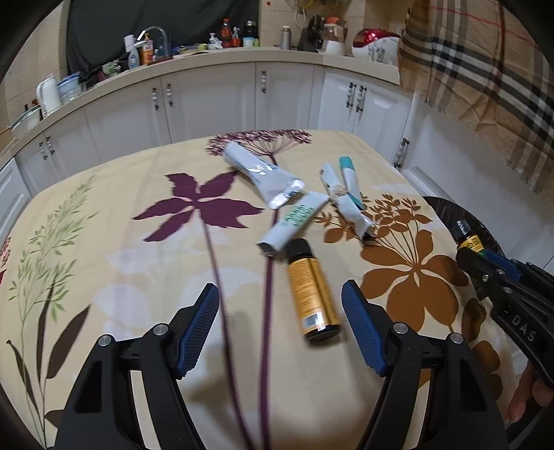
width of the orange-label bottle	0.02 meters.
